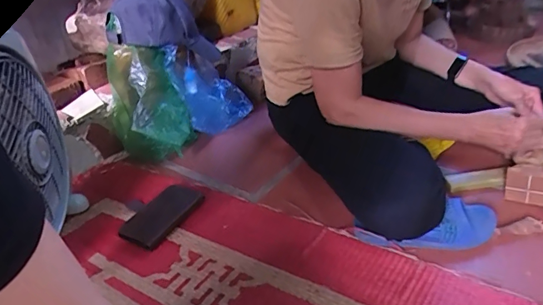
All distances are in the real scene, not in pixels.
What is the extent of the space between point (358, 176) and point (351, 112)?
0.111 metres

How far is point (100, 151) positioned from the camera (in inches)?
36.15

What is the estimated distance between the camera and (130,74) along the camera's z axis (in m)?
0.816

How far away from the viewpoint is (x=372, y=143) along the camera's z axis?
2.476 feet

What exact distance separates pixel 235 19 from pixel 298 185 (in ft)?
1.940

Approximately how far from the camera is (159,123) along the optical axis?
84.7 centimetres

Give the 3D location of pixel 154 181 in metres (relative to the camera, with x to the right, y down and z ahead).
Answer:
(-0.238, 0.058, 0.879)

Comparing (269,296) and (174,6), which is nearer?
(269,296)

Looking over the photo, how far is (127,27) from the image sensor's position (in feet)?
2.644

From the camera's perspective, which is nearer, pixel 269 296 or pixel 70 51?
pixel 269 296

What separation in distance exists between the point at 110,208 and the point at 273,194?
0.999ft

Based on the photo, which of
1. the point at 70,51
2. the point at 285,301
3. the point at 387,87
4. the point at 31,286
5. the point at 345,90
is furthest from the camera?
the point at 70,51

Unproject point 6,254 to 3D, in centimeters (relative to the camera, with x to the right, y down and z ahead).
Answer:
(-14.0, 5.4, 22.8)

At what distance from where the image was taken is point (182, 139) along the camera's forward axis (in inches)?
34.80

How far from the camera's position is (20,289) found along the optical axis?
0.232 meters

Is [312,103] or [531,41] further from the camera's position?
[531,41]

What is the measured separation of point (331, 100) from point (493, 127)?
272 millimetres

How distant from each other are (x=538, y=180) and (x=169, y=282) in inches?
24.09

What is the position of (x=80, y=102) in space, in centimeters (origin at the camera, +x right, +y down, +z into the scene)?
(-41.0, -10.7, 92.8)

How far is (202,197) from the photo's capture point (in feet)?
2.664

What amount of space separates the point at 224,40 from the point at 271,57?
1.295ft

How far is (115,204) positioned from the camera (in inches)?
32.02

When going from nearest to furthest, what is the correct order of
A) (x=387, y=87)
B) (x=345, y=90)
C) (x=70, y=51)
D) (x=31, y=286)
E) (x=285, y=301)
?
(x=31, y=286) < (x=285, y=301) < (x=345, y=90) < (x=387, y=87) < (x=70, y=51)
